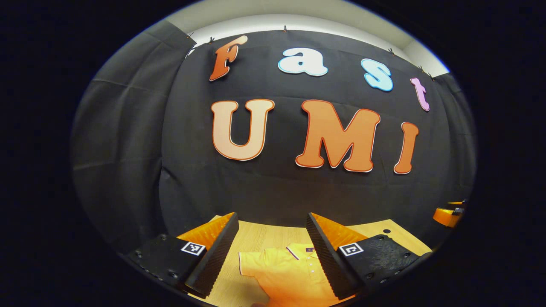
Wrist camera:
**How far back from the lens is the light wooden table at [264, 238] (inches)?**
20.8 in.

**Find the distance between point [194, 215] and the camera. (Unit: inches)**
26.3 in.

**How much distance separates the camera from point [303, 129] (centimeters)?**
57.1 cm.

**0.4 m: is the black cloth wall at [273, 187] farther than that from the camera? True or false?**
True.

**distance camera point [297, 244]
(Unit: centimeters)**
47.9 cm.

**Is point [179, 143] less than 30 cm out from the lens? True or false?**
False.

